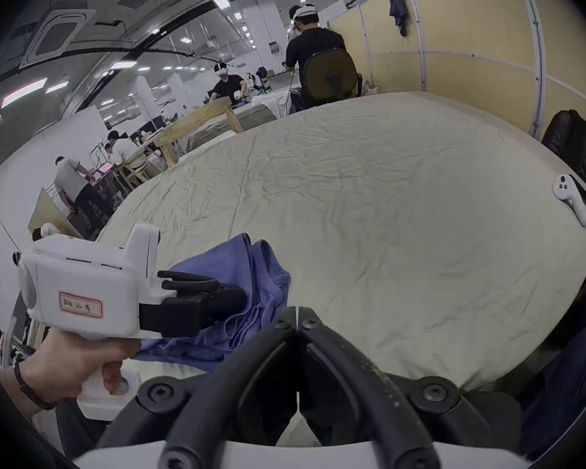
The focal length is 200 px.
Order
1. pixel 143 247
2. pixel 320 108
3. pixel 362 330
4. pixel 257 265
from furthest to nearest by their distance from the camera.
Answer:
pixel 320 108 → pixel 257 265 → pixel 362 330 → pixel 143 247

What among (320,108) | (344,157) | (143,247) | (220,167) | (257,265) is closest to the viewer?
(143,247)

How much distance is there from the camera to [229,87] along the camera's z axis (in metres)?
2.360

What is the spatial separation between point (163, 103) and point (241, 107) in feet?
21.674

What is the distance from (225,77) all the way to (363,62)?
199.7 cm

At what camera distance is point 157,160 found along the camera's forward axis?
3.116 meters

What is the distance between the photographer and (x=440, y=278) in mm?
191

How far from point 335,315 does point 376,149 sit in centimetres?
39.1

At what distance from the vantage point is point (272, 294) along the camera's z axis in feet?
0.771

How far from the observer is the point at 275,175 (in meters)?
0.477

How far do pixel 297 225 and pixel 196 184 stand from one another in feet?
1.605

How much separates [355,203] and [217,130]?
6.316ft

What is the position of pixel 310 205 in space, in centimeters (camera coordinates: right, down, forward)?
(3.2, -5.3, 35.6)

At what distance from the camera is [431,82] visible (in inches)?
36.51

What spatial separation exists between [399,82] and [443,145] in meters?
1.633

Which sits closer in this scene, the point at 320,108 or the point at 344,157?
the point at 344,157

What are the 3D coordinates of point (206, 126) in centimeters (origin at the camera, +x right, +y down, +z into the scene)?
(-92.6, -111.7, 175.3)

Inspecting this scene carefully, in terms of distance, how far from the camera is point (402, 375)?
14.2 centimetres

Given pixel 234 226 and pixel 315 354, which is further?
pixel 234 226

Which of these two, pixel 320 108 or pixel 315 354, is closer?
pixel 315 354

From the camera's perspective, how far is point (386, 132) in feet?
1.543

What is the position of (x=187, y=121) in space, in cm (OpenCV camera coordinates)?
(-56.5, -58.5, 84.0)

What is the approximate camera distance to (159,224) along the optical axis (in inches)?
20.87
